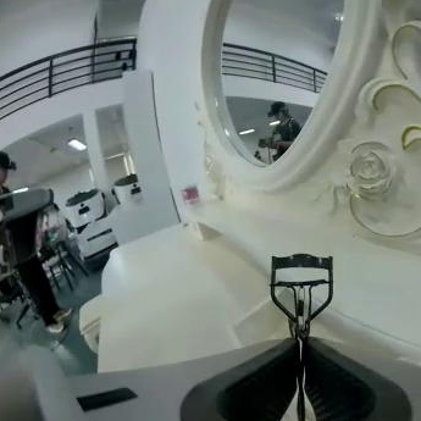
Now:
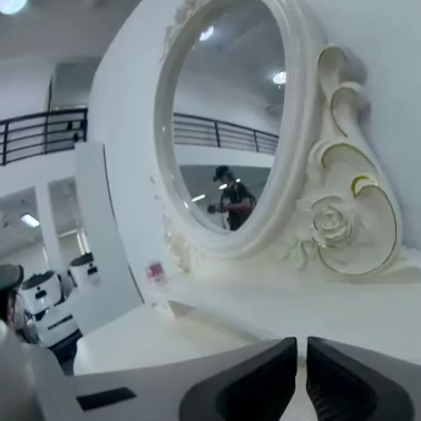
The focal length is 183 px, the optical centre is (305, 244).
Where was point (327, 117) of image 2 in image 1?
[387, 56]
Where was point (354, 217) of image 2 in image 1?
[397, 171]
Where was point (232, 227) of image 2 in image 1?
[272, 161]
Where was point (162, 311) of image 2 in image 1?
[193, 232]
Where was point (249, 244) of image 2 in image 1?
[282, 179]
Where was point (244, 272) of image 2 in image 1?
[274, 209]
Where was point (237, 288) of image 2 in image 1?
[263, 223]
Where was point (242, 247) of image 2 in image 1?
[275, 181]
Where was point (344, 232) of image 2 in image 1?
[382, 185]
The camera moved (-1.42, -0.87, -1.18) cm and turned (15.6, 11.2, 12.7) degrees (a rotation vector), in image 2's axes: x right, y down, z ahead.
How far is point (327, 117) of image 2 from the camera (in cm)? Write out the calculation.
In image 1: (387, 56)
Lens distortion: too large to triangulate
Depth by eye: about 20.8 cm
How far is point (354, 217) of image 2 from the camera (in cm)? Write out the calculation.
In image 1: (397, 171)
Lens distortion: too large to triangulate
Depth by eye: about 23.4 cm
